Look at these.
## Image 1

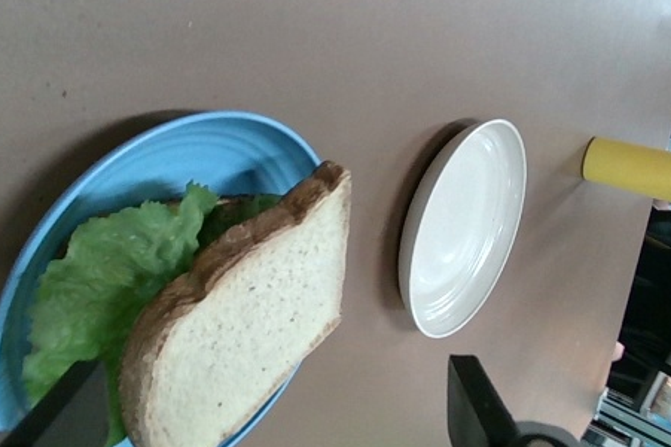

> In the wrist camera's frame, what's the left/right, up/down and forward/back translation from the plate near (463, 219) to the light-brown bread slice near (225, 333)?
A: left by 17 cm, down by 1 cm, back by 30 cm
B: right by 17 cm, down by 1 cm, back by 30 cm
A
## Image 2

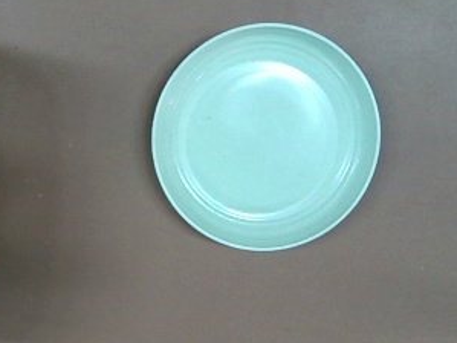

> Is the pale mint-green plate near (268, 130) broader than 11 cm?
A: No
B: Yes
B
